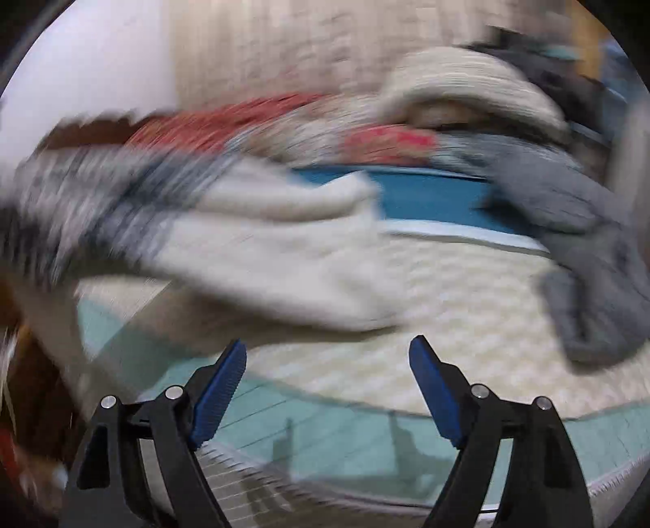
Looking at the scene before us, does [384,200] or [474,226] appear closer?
[474,226]

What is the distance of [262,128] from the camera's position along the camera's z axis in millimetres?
711

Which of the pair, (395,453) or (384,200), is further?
(384,200)

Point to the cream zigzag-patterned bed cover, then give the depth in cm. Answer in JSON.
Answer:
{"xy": [467, 309], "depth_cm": 25.4}

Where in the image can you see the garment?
(260, 252)

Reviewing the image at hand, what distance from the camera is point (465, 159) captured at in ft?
1.77

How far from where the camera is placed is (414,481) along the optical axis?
5.30 inches

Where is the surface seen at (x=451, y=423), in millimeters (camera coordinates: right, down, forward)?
(40, 48, 64)

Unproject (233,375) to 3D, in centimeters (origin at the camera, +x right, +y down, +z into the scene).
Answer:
(-3.9, 4.2, 9.4)

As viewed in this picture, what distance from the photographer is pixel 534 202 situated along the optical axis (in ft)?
1.02

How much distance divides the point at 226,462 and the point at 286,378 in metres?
0.10

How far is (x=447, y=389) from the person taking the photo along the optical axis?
73 mm

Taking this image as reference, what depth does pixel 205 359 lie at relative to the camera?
0.828ft

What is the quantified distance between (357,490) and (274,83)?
152.7 centimetres

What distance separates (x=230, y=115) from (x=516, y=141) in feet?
3.79

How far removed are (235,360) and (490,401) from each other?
0.10 m

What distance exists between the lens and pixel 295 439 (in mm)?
177

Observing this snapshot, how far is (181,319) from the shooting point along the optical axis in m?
0.30

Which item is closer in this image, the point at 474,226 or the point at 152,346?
the point at 152,346
